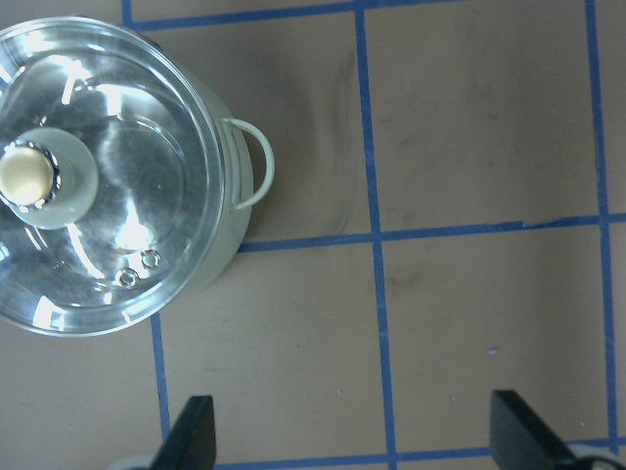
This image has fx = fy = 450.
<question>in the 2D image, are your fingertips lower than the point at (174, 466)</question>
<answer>No.</answer>
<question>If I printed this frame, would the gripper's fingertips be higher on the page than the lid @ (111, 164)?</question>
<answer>No.</answer>
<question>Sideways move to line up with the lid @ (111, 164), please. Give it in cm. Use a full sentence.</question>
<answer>The lateral move that lines the hand up with the lid @ (111, 164) is 18.0 cm to the left.</answer>
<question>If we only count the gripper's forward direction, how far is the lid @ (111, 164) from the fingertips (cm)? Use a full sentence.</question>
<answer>Measured along the approach axis, the fingertips are short of the lid @ (111, 164) by 22.2 cm.</answer>
